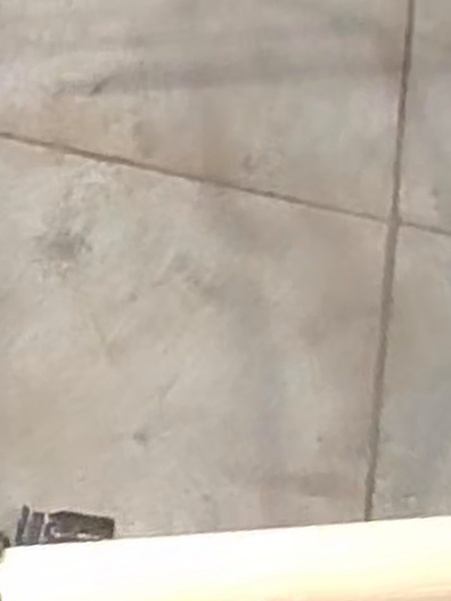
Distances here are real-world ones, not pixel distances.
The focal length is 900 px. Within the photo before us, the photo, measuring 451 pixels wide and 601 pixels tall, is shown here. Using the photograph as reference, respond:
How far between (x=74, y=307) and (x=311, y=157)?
0.363m

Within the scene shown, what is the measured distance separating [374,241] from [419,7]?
54.7 cm

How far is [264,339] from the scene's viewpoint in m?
0.960

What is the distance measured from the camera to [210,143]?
1103mm

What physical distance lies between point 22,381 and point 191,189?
311 millimetres

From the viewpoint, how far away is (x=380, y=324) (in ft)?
3.271

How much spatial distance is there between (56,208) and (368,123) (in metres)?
0.427

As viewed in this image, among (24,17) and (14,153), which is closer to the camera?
(14,153)

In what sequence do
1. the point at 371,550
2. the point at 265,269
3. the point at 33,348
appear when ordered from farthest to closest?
the point at 265,269 → the point at 33,348 → the point at 371,550

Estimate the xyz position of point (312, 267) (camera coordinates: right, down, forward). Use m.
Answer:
(0.097, -0.038, 1.013)

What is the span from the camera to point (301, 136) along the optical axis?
3.695 feet

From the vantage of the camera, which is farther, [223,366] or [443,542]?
[223,366]

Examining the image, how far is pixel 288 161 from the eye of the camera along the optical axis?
3.603 ft

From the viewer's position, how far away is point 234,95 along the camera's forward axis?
1166 mm

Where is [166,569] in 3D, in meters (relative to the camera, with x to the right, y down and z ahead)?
(-0.018, 0.081, 0.280)

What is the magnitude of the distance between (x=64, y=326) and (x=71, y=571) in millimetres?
664

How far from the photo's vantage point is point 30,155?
1.057 meters

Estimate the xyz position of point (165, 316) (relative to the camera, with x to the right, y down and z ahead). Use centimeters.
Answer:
(-6.4, 1.6, 95.1)

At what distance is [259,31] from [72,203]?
0.433 metres

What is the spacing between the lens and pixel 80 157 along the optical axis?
1062 mm

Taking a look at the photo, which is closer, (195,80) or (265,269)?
(265,269)

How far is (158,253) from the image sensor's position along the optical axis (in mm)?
986

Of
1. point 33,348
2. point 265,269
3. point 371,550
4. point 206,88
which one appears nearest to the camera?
point 371,550
